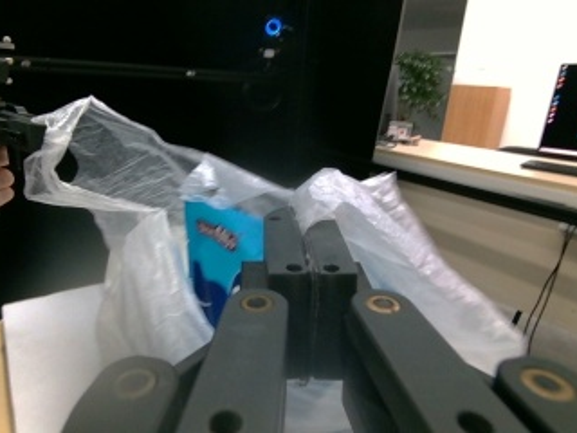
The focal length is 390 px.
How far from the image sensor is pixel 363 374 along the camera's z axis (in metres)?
0.071

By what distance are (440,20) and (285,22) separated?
427.5 centimetres

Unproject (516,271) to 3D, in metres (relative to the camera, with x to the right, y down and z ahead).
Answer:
(0.849, 0.206, 1.523)

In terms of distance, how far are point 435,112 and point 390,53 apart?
4.284 metres

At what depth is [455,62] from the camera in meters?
5.086

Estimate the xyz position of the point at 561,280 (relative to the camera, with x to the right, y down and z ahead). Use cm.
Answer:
(94.1, 22.2, 141.7)

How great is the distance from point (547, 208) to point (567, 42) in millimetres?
4259

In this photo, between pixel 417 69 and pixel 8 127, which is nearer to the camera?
pixel 8 127

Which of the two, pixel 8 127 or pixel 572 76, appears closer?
pixel 8 127

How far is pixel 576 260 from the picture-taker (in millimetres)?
1377

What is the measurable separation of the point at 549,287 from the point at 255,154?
4.127 ft

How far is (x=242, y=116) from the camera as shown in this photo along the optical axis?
5.622 feet

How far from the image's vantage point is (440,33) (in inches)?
202.34

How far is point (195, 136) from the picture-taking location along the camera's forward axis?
5.244ft

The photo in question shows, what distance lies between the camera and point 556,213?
1.062 m

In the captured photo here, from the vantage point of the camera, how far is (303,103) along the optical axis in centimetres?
173.5

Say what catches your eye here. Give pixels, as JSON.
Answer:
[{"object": "blue package", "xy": [217, 244]}, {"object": "bag", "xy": [404, 244]}]

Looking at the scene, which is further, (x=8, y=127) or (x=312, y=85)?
(x=312, y=85)
